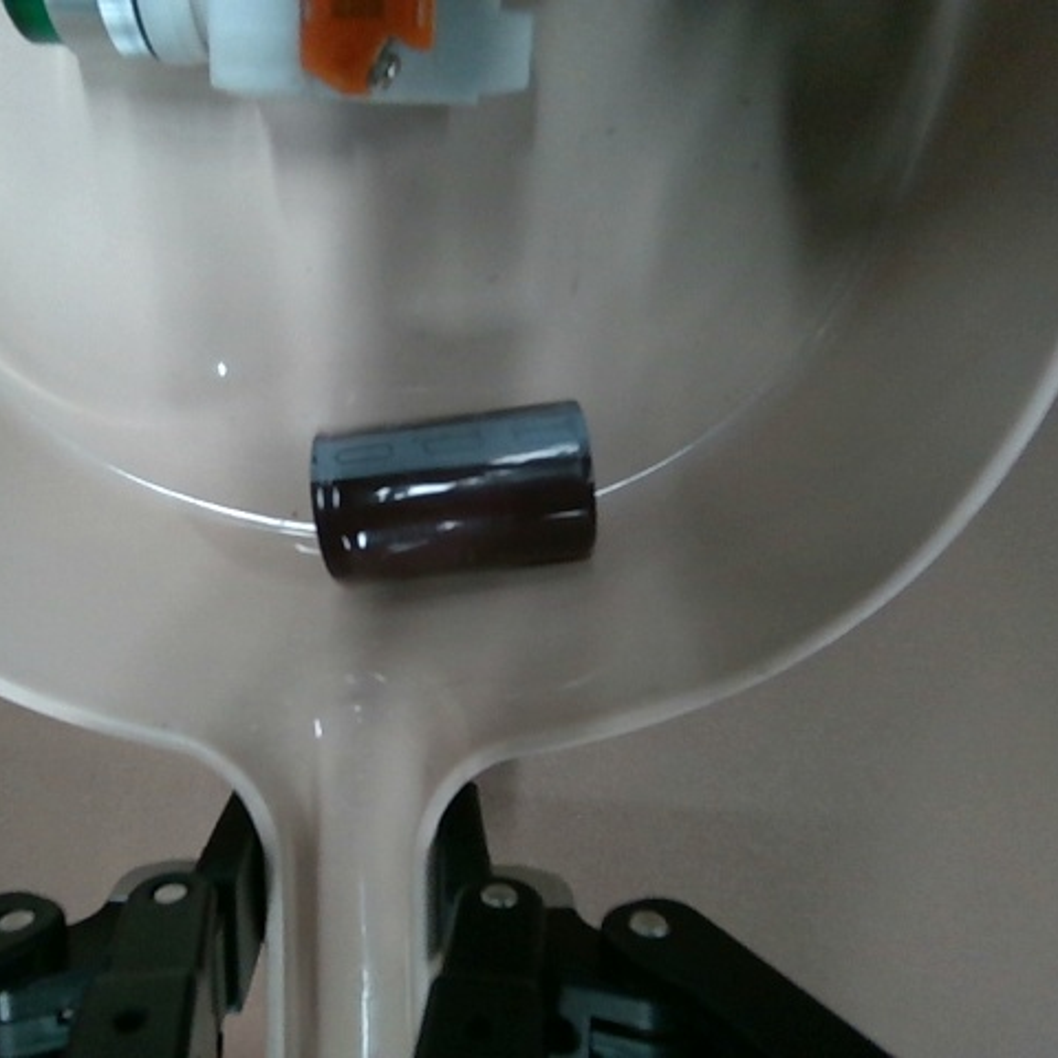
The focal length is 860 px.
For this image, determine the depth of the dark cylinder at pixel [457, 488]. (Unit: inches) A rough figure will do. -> 7 in
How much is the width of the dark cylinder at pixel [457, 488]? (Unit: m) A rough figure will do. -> 0.03 m
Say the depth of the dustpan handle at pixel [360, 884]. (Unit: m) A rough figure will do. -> 0.14 m
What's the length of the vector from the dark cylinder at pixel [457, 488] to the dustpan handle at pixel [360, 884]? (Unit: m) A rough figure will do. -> 0.08 m
